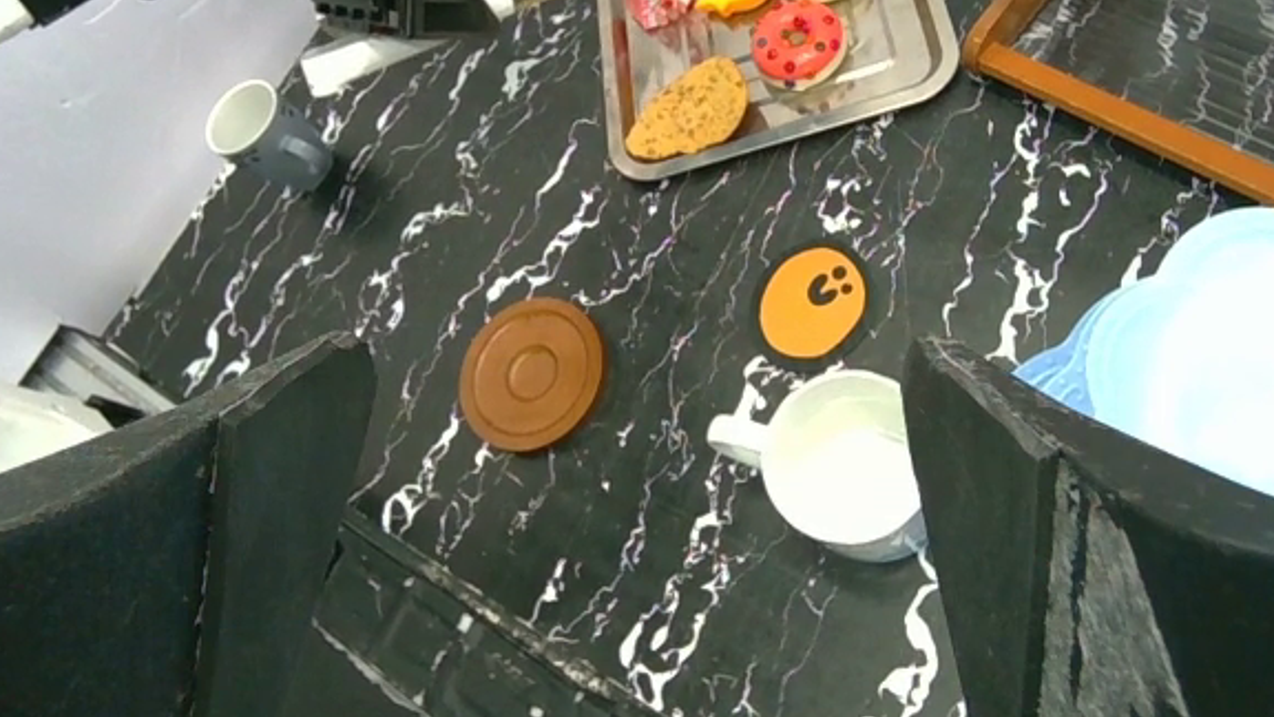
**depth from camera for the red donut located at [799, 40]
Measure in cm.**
68.1 cm

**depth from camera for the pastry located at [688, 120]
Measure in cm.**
68.9 cm

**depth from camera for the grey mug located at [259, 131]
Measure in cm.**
75.4 cm

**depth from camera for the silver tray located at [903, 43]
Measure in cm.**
67.5 cm

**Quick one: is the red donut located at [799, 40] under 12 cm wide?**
yes

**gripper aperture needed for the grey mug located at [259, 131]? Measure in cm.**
6.2 cm

